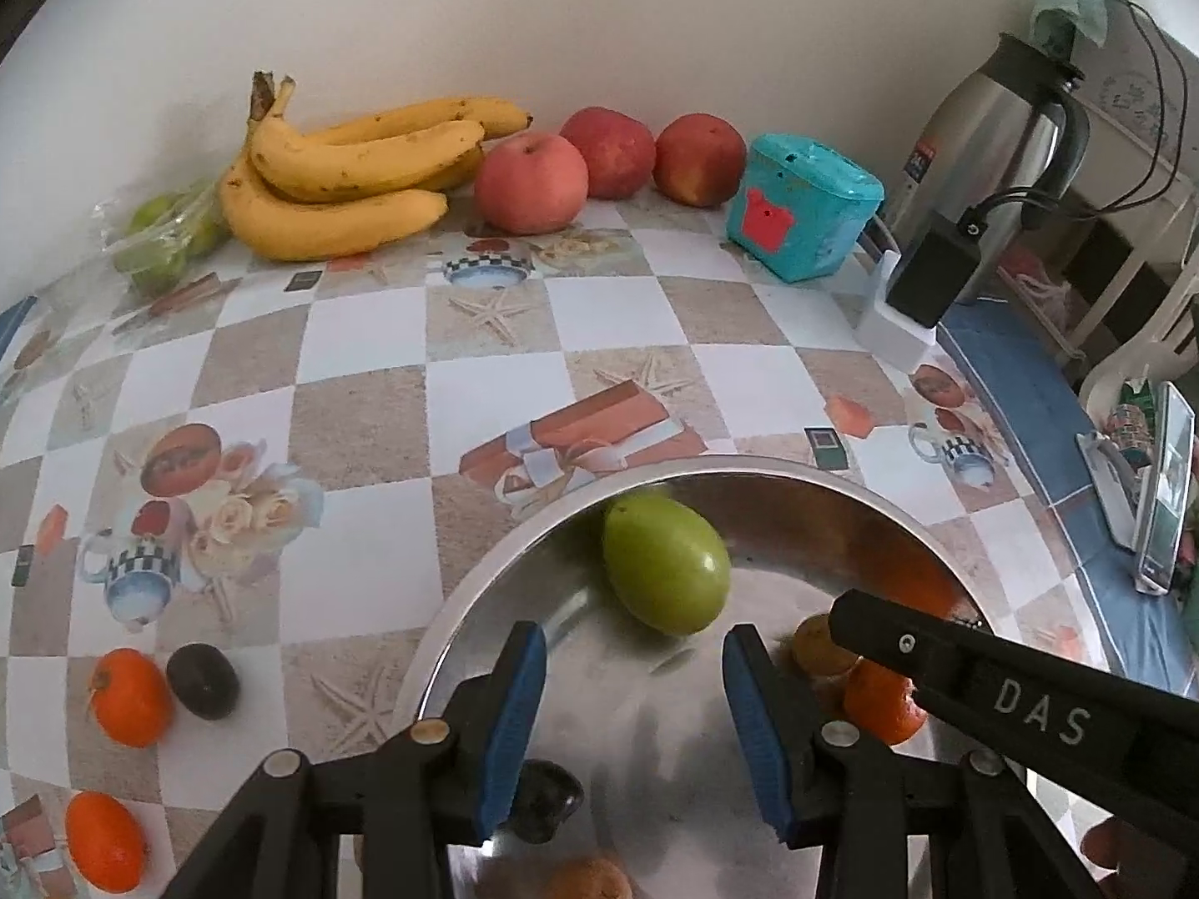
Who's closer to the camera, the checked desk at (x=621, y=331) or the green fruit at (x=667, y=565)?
the green fruit
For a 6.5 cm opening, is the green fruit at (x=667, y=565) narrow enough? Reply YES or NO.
YES
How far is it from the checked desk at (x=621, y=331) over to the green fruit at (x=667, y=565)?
approximately 0.150 m
